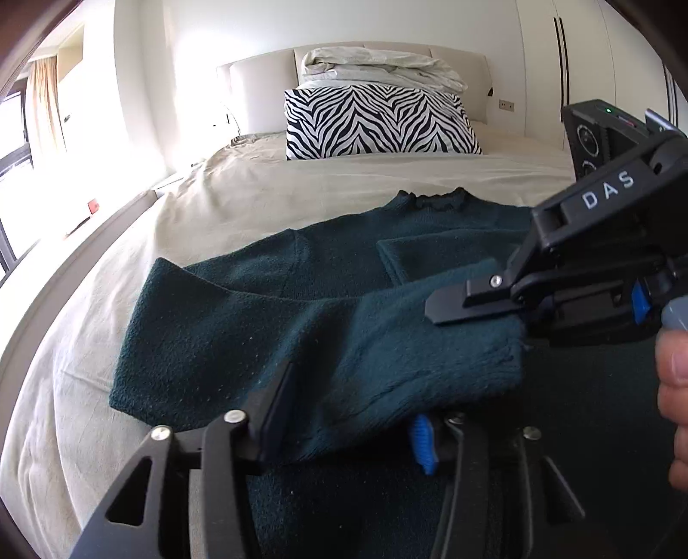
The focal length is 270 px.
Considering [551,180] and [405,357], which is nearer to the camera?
[405,357]

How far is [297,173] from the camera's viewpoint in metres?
0.514

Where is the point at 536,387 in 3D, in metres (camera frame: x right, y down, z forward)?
(0.118, 0.055, 0.122)

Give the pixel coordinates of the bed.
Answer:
(108, 301)

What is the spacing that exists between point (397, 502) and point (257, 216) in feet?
1.211

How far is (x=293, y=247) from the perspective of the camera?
255mm

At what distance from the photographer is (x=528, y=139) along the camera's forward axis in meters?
0.907

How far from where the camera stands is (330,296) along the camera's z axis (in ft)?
0.660

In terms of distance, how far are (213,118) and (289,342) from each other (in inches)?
79.14

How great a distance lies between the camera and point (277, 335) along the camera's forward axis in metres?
0.144

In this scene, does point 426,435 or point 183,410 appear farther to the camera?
point 183,410

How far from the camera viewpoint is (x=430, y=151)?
0.641m

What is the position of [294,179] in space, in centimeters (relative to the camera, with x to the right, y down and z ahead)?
(-9.8, -23.3, 47.8)

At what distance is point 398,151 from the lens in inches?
25.74

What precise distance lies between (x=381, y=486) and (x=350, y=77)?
1028 mm

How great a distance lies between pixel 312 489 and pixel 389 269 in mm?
170

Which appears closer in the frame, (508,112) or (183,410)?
(183,410)

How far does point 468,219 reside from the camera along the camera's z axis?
0.941 ft
